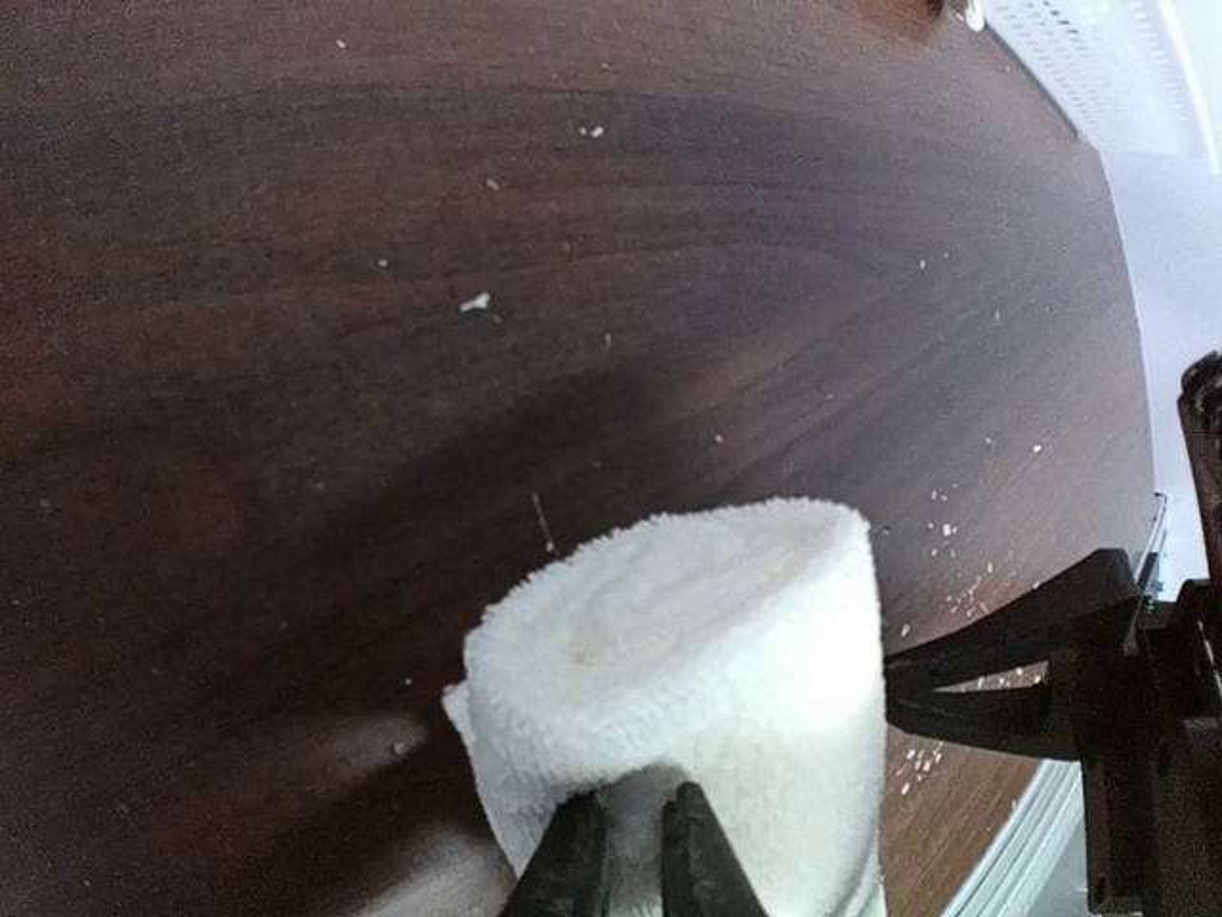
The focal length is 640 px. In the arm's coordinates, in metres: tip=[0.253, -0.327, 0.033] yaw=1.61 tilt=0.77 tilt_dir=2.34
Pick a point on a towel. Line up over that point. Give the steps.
Towel: pixel (701, 648)
Where the gripper would land: (553, 760)
Offset right in the image ≈ -0.001 m
Offset up in the image ≈ 0.030 m
Image right, in the arm's axes = (cos(yaw), sin(yaw)) = (cos(1.61), sin(1.61)) = (-0.039, 0.999)
Image up, in the arm's axes = (-sin(yaw), cos(yaw)) = (-0.999, -0.039)
Move = offset right · image right + offset up · image up = -0.001 · (-0.039, 0.999) + 0.030 · (-0.999, -0.039) = (-0.030, -0.002) m
Target = tip + move = (0.253, -0.327) + (-0.030, -0.002) = (0.223, -0.329) m
Distance to move = √((-0.030)² + (-0.002)²) = 0.030 m
Lined up already (within 0.02 m)? 0.030 ≥ 0.02, so no
